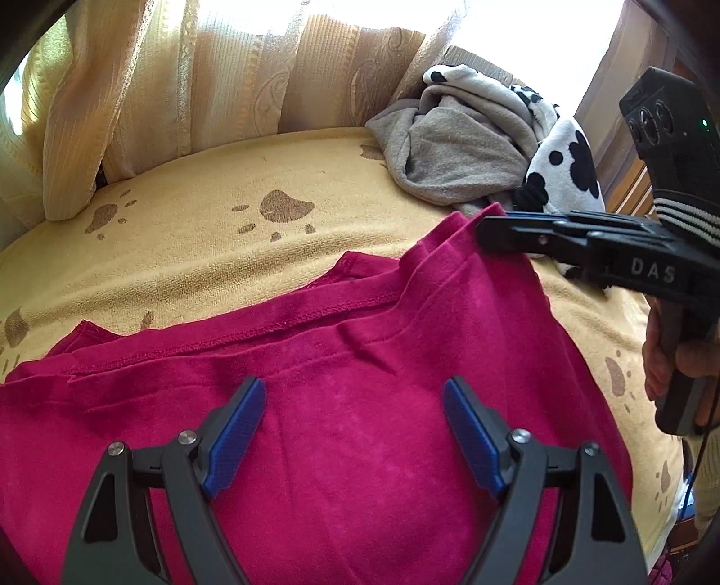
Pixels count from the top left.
Estimate how far from the lens the spot at pixel (186,228) is. -> 17.2 cm
which one closer to camera, the yellow paw-print blanket at pixel (216,243) or the spot at pixel (535,308)? -> The spot at pixel (535,308)
Tell me the distance from the viewpoint to the red shirt at pixel (342,427). -> 10.9 cm
How far off is the spot at pixel (195,348) from whoever took this picture? -> 11.9 cm
What is the depth value of the spot at pixel (420,540)? -> 8.0 cm
Estimate the distance between the camera and the spot at pixel (479,131). -> 21.2 cm
